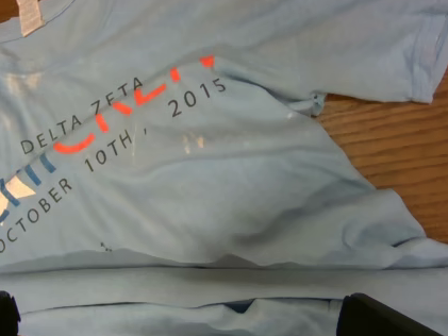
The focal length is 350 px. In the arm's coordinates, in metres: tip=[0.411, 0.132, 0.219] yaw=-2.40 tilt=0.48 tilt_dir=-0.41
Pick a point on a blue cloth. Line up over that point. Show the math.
Blue cloth: at (149, 198)
Going straight down, the gripper lands at: (231, 225)
Error right in the image ≈ -0.077 m
Error up in the image ≈ 0.024 m
Image right, in the arm's axes = (cos(yaw), sin(yaw)) = (cos(-2.40), sin(-2.40)) = (-0.737, -0.675)
Image up, in the arm's axes = (-sin(yaw), cos(yaw)) = (0.675, -0.737)
Move = error right × image right + error up × image up = -0.077 × (-0.737, -0.675) + 0.024 × (0.675, -0.737) = (0.073, 0.034) m
New position = tip + move = (0.411, 0.132) + (0.073, 0.034) = (0.484, 0.166) m
Length of the move = √(0.073² + 0.034²) = 0.081 m
Lined up before the move (within 0.02 m)? 0.081 ≥ 0.02, so no
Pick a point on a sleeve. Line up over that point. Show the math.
Sleeve: at (368, 51)
Going straight down, the gripper lands at: (231, 225)
Error right in the image ≈ 0.117 m
Error up in the image ≈ 0.151 m
Image right, in the arm's axes = (cos(yaw), sin(yaw)) = (cos(-2.40), sin(-2.40)) = (-0.737, -0.675)
Image up, in the arm's axes = (-sin(yaw), cos(yaw)) = (0.675, -0.737)
Move = error right × image right + error up × image up = 0.117 × (-0.737, -0.675) + 0.151 × (0.675, -0.737) = (0.016, -0.190) m
New position = tip + move = (0.411, 0.132) + (0.016, -0.190) = (0.427, -0.058) m
Length of the move = √(0.016² + (-0.190)²) = 0.191 m
Lined up before the move (within 0.02 m)? 0.191 ≥ 0.02, so no
